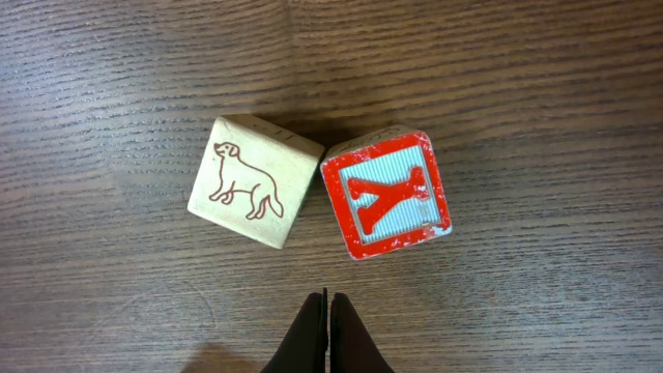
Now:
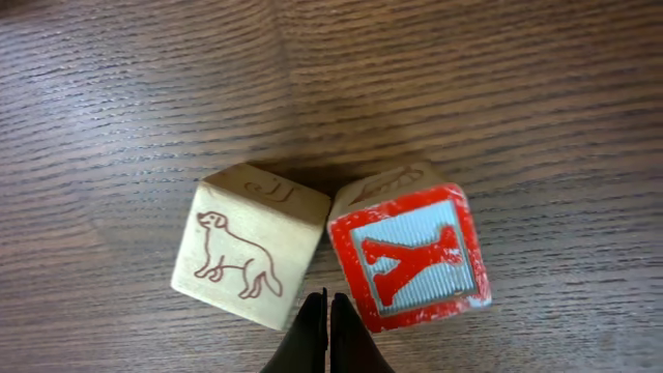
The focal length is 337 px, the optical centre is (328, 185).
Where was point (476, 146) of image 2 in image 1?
[448, 106]
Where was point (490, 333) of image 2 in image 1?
[457, 271]
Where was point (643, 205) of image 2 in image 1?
[583, 160]
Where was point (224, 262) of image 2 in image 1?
[234, 187]
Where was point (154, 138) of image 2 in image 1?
[170, 90]
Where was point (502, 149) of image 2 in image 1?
[471, 109]
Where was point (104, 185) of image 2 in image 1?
[121, 133]
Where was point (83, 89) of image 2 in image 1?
[106, 44]
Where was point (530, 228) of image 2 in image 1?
[492, 179]
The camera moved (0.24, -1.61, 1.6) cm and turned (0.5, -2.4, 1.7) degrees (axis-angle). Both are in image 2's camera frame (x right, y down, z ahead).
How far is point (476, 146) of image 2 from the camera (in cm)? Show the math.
Match in image 1: (448, 106)
Lens distortion: small
With the camera's turn undone = (448, 106) rotated by (-0.5, 2.4, -1.7) degrees = (461, 104)
Disparity in y = 104 − 146 = -42 px
Pixels from centre = 104 − 185 = -81 px
Depth = (focal length × move down − pixels from centre × move ahead) ÷ disparity = (337 × (-1.61) − (-81) × 1.6) ÷ (-42) = (-542.57 − (-129.6)) ÷ (-42) = -412.97 ÷ (-42) = 9.8 cm
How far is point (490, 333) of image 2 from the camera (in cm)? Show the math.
Match in image 1: (457, 271)
Lens distortion: small
With the camera's turn undone = (457, 271) rotated by (-0.5, 2.4, -1.7) degrees = (476, 272)
Disparity in y = 272 − 333 = -61 px
Pixels from centre = 272 − 185 = 87 px
Depth = (focal length × move down − pixels from centre × move ahead) ÷ disparity = (337 × (-1.61) − 87 × 1.6) ÷ (-61) = (-542.57 − 139.2) ÷ (-61) = -681.77 ÷ (-61) = 11.2 cm
